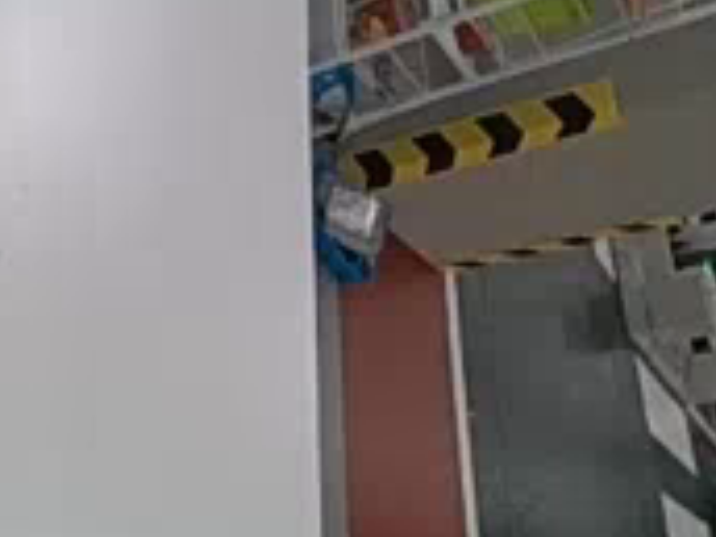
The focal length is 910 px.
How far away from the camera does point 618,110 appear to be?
2.385 metres

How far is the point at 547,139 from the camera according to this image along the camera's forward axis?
246.3cm

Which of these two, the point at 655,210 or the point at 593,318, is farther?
the point at 593,318

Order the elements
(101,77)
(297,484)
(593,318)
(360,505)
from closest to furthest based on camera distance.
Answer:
1. (101,77)
2. (297,484)
3. (360,505)
4. (593,318)

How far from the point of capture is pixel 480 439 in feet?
11.293

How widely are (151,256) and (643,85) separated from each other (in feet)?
6.976

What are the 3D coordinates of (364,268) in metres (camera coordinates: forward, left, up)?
(2.506, -0.009, 0.003)

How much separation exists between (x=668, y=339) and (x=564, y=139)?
16.164 feet

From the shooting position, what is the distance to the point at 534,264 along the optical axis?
4.803 metres

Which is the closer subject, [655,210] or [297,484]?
[297,484]

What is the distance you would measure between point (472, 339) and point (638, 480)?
2.719 metres

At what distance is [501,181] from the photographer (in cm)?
274.5

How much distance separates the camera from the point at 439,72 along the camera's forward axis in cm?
239.0

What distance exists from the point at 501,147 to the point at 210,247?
2.078 meters

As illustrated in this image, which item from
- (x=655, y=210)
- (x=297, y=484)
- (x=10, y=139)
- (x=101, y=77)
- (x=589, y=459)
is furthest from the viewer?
(x=589, y=459)

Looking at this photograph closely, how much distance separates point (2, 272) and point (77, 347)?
51 millimetres

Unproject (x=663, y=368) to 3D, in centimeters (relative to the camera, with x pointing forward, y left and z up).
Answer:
(762.2, -242.5, -79.0)

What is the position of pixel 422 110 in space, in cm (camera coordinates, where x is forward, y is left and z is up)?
(253.5, -17.3, 44.3)

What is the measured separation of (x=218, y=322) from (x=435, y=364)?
276.5 centimetres

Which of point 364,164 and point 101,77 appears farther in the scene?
point 364,164

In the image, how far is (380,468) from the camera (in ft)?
8.746

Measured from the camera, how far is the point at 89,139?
42.6 centimetres

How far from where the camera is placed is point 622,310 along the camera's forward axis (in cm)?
684.9
